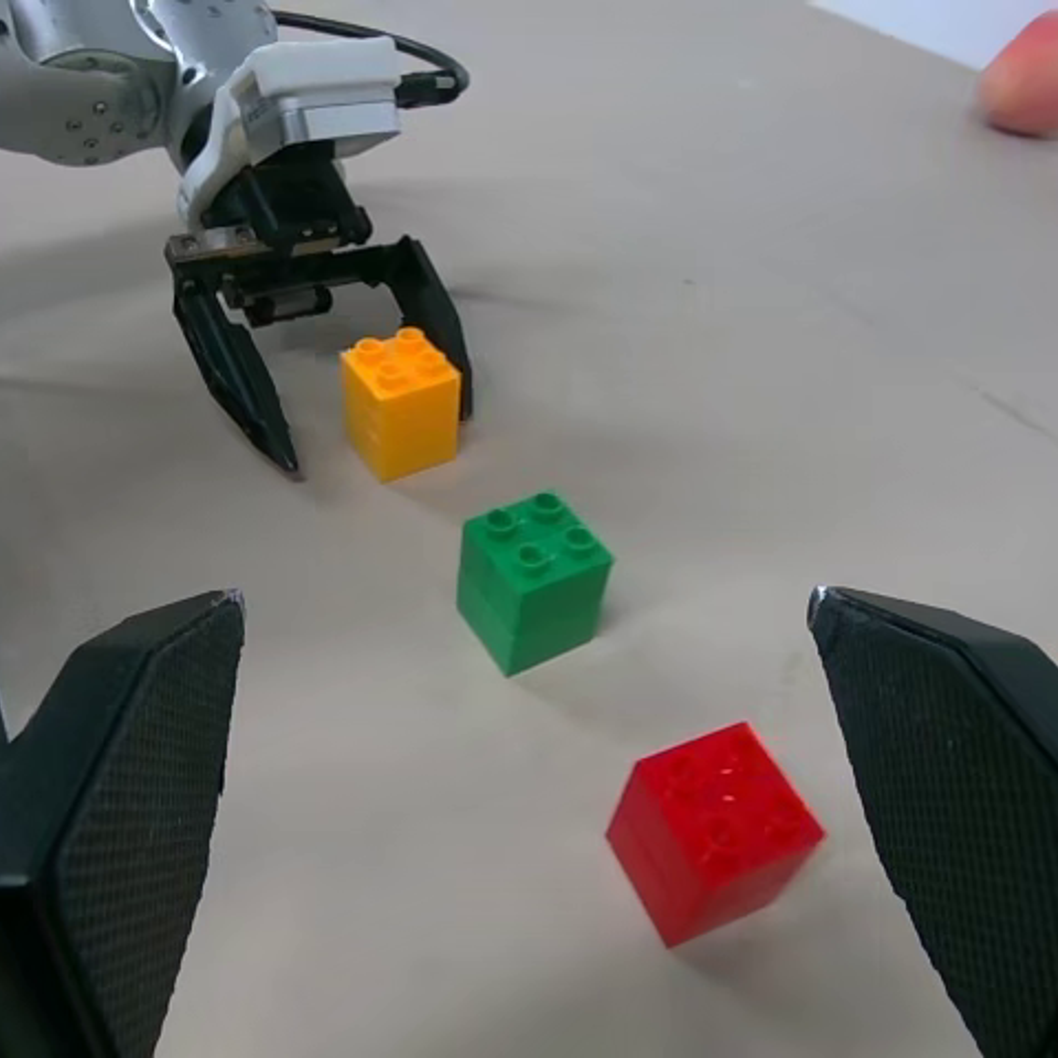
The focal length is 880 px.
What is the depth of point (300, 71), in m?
0.246
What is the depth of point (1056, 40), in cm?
55.0
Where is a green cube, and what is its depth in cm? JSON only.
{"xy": [532, 578], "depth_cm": 23.0}
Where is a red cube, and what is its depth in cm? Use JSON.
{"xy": [713, 829], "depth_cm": 18.2}
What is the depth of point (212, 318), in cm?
30.2
